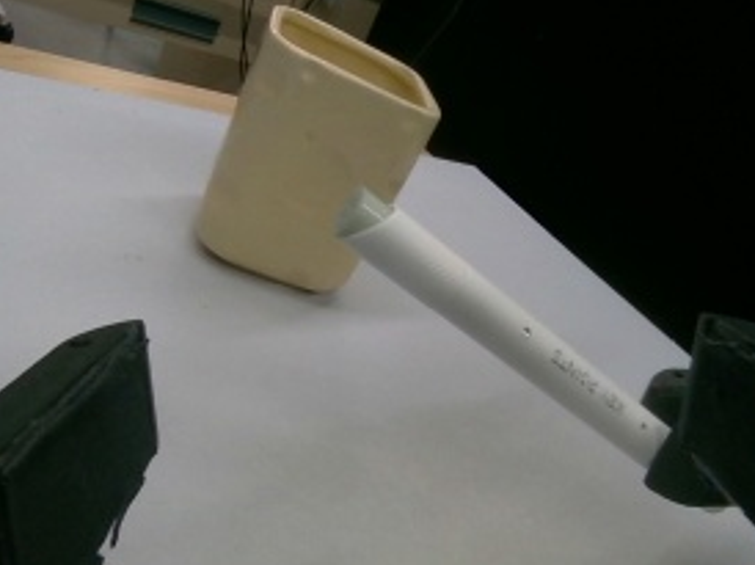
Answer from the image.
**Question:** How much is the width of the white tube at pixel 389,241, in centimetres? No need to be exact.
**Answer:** The white tube at pixel 389,241: about 1 centimetre.

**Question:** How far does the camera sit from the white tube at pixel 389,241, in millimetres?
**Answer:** 122 millimetres or so.

